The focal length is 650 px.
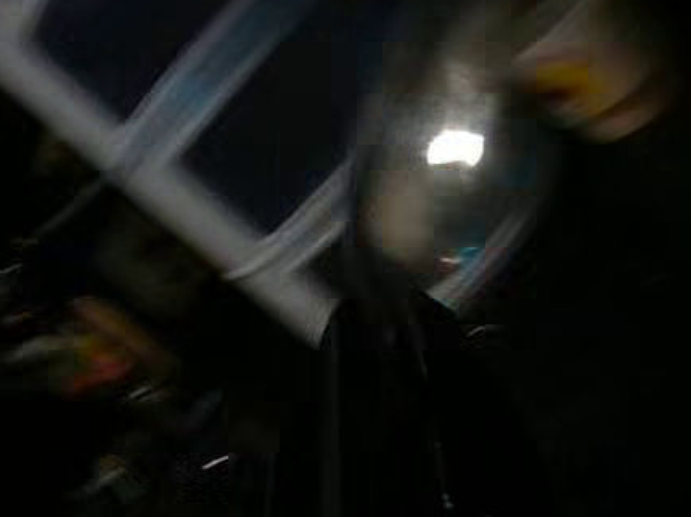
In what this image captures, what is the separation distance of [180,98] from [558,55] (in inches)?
8.23

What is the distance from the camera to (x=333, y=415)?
0.08 metres

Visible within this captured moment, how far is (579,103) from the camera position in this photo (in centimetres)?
36.6

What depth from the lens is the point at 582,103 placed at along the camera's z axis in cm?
36.5

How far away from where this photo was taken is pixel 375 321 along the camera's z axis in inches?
3.84

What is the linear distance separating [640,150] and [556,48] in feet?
0.24

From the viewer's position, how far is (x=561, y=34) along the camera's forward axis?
34.4cm

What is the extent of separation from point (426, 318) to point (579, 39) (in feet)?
1.00

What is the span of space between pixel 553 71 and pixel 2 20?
0.33 m

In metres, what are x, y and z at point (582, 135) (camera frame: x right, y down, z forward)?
(0.140, -0.073, 0.383)

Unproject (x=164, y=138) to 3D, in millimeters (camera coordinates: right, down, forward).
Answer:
(-103, -68, 364)

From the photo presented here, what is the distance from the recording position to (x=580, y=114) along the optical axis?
1.214ft

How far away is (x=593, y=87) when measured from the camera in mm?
359

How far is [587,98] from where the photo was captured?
0.36 metres

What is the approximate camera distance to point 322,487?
0.07m

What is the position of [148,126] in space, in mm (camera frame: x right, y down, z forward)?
(-112, -76, 364)
